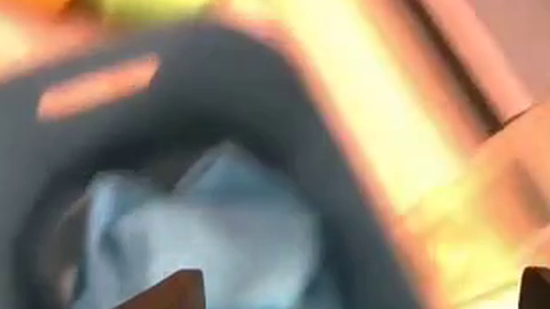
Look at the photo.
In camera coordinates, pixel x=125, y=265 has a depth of 0.284 metres.
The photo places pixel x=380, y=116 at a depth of 0.416 metres.
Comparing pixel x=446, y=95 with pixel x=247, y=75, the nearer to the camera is pixel x=247, y=75.
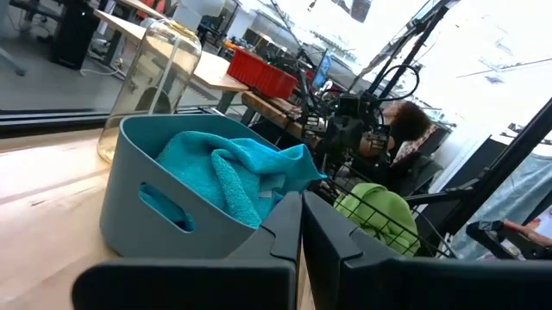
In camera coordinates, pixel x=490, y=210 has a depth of 3.058 metres.
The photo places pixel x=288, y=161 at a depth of 0.361 metres.
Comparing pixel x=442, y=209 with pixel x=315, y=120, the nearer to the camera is pixel x=315, y=120.
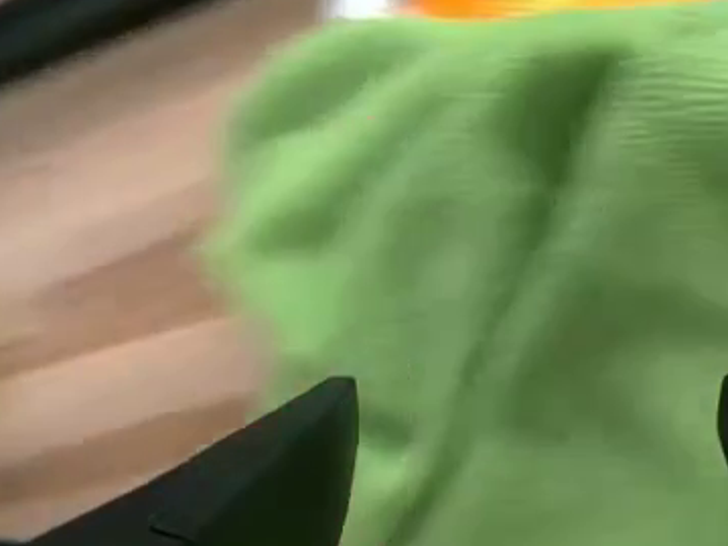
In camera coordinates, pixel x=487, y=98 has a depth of 0.147 metres.
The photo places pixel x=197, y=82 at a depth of 0.230 metres.
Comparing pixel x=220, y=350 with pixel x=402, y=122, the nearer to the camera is pixel x=402, y=122.
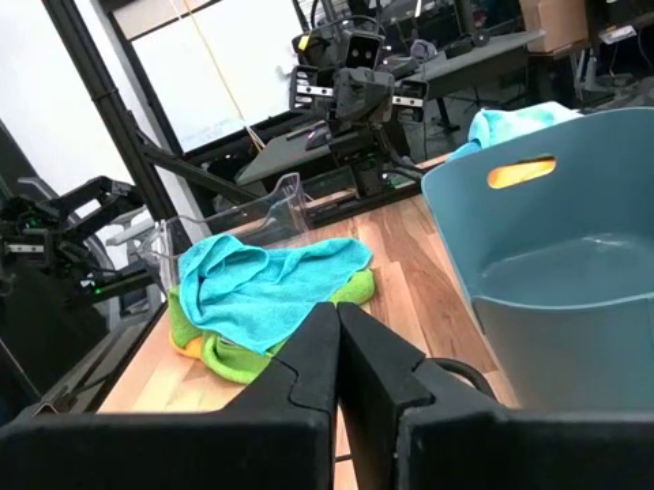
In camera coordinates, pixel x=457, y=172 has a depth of 0.425 metres.
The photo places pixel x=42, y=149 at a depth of 2.237 metres.
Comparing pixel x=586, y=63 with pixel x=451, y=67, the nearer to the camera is pixel x=451, y=67.
